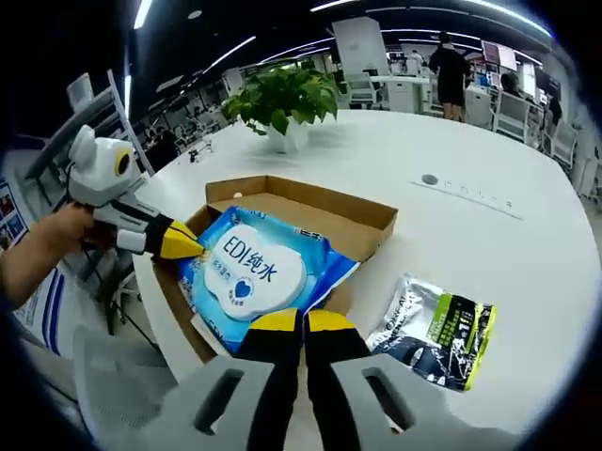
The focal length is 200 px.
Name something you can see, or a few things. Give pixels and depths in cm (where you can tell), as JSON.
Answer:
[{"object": "box", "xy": [320, 207], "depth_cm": 36.3}, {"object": "grey chair", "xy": [113, 376]}, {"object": "white round table", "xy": [471, 245], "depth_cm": 23.0}, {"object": "potted plant", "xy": [282, 98], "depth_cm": 48.8}]

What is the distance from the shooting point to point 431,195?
1.095 ft

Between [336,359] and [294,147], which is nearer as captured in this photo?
[336,359]

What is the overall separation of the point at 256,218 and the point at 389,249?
0.672 ft

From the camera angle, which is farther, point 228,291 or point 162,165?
point 162,165

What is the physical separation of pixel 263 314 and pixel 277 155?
0.61m

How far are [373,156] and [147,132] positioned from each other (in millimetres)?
6721

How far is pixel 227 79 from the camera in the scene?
192.13 inches

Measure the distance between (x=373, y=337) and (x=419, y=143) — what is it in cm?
56.5

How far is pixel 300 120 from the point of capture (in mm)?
513

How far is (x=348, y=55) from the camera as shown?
3.71 m

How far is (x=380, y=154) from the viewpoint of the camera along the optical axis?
495 mm

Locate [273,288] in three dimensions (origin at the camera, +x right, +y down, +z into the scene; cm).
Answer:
(-2.0, 4.6, 13.1)

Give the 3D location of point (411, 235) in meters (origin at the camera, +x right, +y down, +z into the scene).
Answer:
(0.178, 0.022, 0.285)

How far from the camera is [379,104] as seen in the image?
101.95 inches

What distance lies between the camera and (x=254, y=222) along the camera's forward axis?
189 mm

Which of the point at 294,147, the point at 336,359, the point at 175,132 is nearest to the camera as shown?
the point at 336,359

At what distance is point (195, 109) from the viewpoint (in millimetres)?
4890
